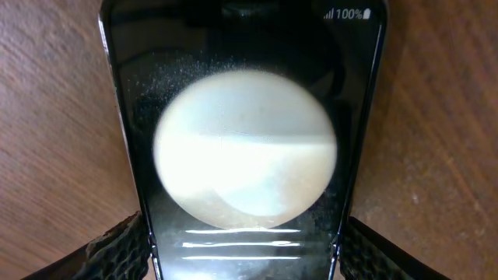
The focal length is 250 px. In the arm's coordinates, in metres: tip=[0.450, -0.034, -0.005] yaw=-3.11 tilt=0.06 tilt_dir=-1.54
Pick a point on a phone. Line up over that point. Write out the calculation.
Phone: at (177, 41)
Spot straight below the gripper: (246, 230)
Gap right in the image ≈ -0.018 m
Gap up in the image ≈ 0.066 m
Image right, in the arm's axes = (cos(yaw), sin(yaw)) = (cos(-3.11), sin(-3.11)) = (-1.000, -0.032)
Image up, in the arm's axes = (-sin(yaw), cos(yaw)) = (0.032, -1.000)
Move = gap right × image right + gap up × image up = -0.018 × (-1.000, -0.032) + 0.066 × (0.032, -1.000) = (0.020, -0.065) m
New position = tip + move = (0.450, -0.034) + (0.020, -0.065) = (0.470, -0.099) m
Distance to move = √(0.020² + (-0.065)²) = 0.068 m
Lined up before the move (within 0.02 m)? 0.068 ≥ 0.02, so no
